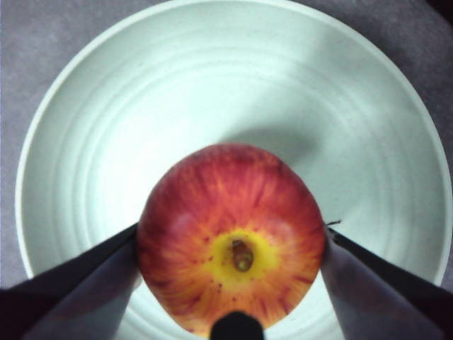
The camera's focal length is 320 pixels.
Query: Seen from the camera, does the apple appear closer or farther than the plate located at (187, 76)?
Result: Closer.
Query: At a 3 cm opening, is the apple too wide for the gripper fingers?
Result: Yes.
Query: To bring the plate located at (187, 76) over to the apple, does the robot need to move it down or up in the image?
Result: Down.
